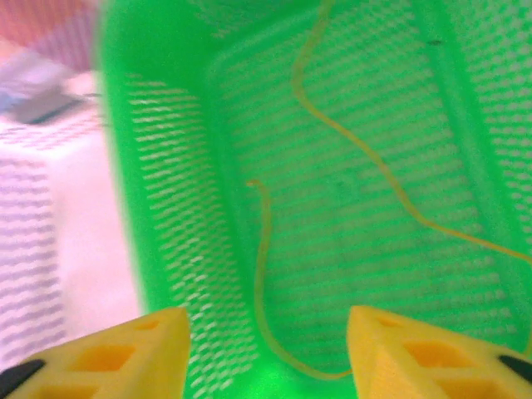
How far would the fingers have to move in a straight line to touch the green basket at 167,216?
It measures 6.4 inches.

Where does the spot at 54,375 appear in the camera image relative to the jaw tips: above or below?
The spot at 54,375 appears below the jaw tips in the camera image.

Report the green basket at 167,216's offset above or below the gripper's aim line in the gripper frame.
Move the gripper 1.7 inches down.

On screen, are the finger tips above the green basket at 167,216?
No.

